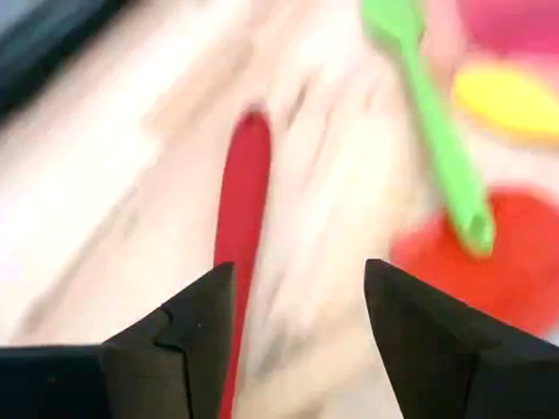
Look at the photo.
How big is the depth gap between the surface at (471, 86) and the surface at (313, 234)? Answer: Estimated 0.040 meters.
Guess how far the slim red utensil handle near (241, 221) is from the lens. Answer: 0.182 meters, roughly.
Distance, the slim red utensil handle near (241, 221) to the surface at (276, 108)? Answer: I get 0.077 meters.
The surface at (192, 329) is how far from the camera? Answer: I'd estimate 0.065 meters.
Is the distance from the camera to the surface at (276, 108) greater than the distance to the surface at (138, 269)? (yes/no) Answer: Yes
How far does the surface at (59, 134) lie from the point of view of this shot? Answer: Depth: 0.212 meters.
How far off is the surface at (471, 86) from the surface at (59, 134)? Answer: Looks like 0.239 meters.
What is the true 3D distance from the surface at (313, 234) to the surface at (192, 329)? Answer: Around 0.121 meters.
